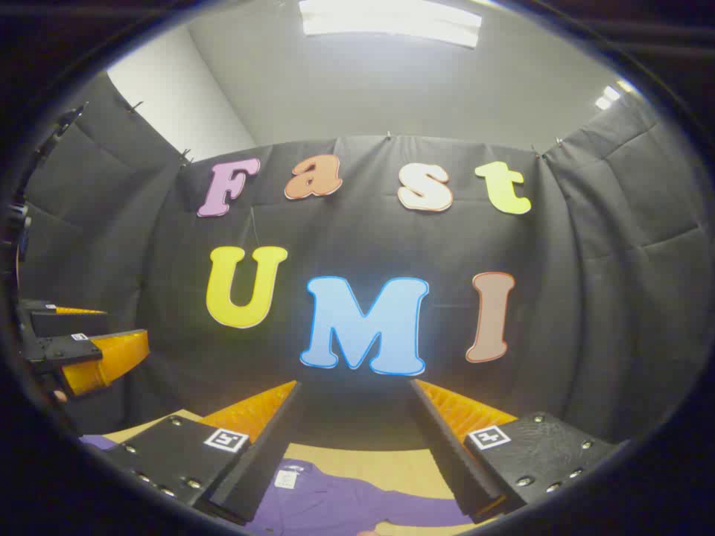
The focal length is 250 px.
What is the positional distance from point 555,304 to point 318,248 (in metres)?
0.857

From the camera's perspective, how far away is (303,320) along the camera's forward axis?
0.672 meters

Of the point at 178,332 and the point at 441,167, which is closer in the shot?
the point at 178,332

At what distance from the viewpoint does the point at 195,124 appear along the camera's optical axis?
1.192m

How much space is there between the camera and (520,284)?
2.201 ft

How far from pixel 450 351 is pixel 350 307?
32.6cm

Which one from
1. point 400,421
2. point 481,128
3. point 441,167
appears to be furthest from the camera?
point 481,128

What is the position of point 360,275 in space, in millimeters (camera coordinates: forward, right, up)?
(709, 8, -24)

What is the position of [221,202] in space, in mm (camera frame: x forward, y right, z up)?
(827, -551, 307)

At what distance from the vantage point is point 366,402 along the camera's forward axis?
1.902 ft

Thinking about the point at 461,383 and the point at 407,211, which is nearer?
the point at 461,383

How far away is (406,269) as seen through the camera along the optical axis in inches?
27.70

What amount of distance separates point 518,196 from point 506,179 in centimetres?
10.6

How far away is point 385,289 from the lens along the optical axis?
2.235 feet

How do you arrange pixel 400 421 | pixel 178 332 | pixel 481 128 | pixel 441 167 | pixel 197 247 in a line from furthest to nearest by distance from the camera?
pixel 481 128
pixel 441 167
pixel 197 247
pixel 178 332
pixel 400 421

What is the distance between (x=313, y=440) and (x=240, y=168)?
4.034 ft

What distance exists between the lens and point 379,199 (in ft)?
2.663

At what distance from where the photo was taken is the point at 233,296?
0.701 meters

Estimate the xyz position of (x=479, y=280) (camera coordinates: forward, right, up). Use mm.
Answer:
(675, 379, -41)

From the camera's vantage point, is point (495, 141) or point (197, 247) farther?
point (495, 141)

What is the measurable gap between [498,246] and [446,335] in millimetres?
389

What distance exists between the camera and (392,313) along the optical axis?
2.144 ft

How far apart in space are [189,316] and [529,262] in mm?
1221
